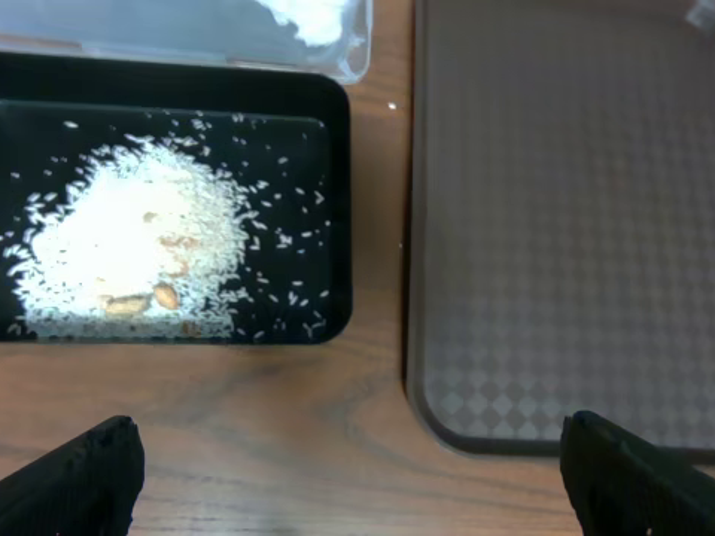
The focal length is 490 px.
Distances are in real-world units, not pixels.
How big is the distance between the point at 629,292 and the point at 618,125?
14.5cm

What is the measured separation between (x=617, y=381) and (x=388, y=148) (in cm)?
23.8

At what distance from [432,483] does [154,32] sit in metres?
0.38

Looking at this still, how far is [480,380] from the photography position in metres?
0.33

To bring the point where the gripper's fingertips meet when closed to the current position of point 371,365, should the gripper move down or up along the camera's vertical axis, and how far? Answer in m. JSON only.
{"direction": "down", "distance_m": 0.031}

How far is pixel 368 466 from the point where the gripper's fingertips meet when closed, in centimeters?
23.2

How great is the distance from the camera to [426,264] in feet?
1.14

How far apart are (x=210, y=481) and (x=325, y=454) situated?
7.2cm

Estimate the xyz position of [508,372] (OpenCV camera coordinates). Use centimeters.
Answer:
(10.4, 7.2, 33.5)

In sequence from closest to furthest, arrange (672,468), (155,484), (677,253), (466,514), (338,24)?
(672,468), (155,484), (466,514), (338,24), (677,253)

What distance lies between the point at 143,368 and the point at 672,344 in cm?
37.3

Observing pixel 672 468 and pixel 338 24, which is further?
pixel 338 24

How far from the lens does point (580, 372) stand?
1.124 feet

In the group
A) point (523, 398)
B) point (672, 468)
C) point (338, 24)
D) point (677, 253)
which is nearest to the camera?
point (672, 468)

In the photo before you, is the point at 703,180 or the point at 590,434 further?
the point at 703,180

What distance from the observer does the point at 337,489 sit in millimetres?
302

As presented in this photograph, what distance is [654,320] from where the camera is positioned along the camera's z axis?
0.36 metres

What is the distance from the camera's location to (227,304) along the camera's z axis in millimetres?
319

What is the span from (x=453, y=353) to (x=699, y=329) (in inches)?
7.65

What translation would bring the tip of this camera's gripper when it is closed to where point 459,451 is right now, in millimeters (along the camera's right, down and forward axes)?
(67, 81, 209)

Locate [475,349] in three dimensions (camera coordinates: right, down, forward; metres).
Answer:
(0.082, 0.056, 0.336)

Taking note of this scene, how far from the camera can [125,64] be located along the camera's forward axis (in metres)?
0.32

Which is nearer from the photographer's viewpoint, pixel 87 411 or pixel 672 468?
pixel 672 468

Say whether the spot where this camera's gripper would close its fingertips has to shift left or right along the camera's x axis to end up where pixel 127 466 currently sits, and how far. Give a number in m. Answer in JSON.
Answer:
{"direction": "left", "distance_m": 0.042}

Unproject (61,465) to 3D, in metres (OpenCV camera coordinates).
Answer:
(-0.045, 0.030, 0.072)

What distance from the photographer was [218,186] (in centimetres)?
33.9

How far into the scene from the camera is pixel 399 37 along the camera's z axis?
1.314 ft
